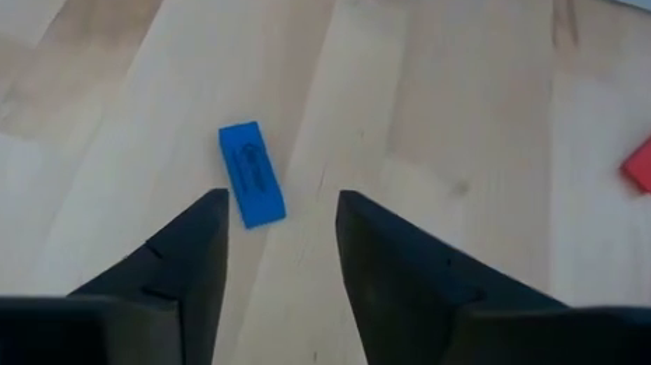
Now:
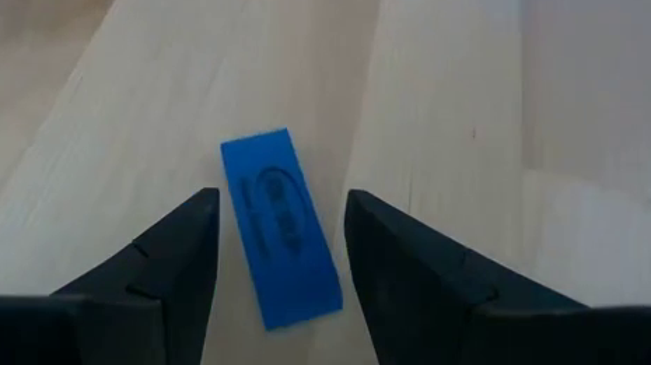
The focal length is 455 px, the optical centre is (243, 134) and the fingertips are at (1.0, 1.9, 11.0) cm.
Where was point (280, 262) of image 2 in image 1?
[253, 194]
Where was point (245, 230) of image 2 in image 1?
[234, 176]
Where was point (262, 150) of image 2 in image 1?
[243, 134]
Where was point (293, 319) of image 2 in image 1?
[259, 223]
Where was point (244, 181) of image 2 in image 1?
[233, 150]
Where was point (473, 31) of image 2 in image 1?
[375, 68]
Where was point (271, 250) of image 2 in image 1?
[248, 189]
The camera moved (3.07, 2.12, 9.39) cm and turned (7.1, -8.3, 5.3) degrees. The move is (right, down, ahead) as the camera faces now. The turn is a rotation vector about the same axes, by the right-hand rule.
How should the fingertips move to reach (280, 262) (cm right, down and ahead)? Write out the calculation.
Match in image 1: (253, 194)
Lens distortion: small
With the camera's turn undone = (253, 194) rotated by (-7.1, 8.3, -5.3) degrees = (329, 250)
Parallax in x = 329 - 280 = 49 px
Pixels from centre = 329 - 243 = 86 px
Depth = (focal length · move right - pixels from centre · move ahead) / parallax = (455 · 3.07 - 86 · 9.39) / 49 = (1396.85 - 807.54) / 49 = 589.31 / 49 = 12.0 cm
Right of the camera = (x - centre x) · depth / focal length = (280 - 243) · 12.0 / 455 = 1.0 cm
Down from the camera = (y - centre y) · depth / focal length = (262 - 134) · 12.0 / 455 = 3.4 cm
Offset = (right, down, depth) - fingertips = (1.0, 3.4, 12.0) - (1.0, 1.9, 11.0) = (0.0, 1.5, 1.0) cm
Is that point where the fingertips would close? no
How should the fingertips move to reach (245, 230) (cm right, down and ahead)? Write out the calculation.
Match in image 1: (234, 176)
Lens distortion: small
With the camera's turn undone = (234, 176) rotated by (-7.1, 8.3, -5.3) degrees = (307, 232)
Parallax in x = 307 - 245 = 62 px
Pixels from centre = 307 - 243 = 64 px
Depth = (focal length · move right - pixels from centre · move ahead) / parallax = (455 · 3.07 - 64 · 9.39) / 62 = (1396.85 - 600.96) / 62 = 795.89 / 62 = 12.8 cm
Right of the camera = (x - centre x) · depth / focal length = (245 - 243) · 12.8 / 455 = 0.1 cm
Down from the camera = (y - centre y) · depth / focal length = (230 - 134) · 12.8 / 455 = 2.7 cm
Offset = (right, down, depth) - fingertips = (0.1, 2.7, 12.8) - (1.0, 1.9, 11.0) = (-0.9, 0.8, 1.8) cm
Is that point where the fingertips would close? no
